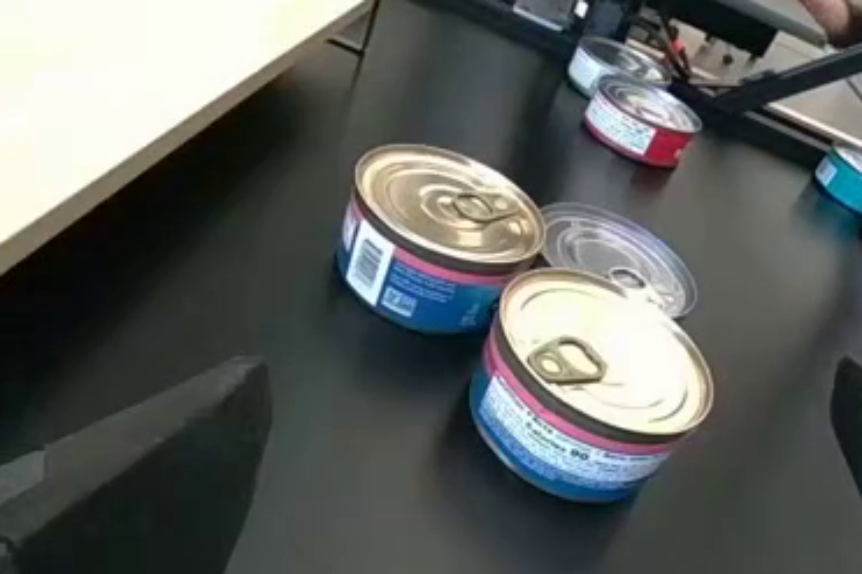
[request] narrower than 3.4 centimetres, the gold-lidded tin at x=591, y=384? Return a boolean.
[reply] False
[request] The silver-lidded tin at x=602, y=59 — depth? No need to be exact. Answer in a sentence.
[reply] The depth is 64 centimetres.
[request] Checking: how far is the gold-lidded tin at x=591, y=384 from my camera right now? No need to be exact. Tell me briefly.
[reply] 27 centimetres.
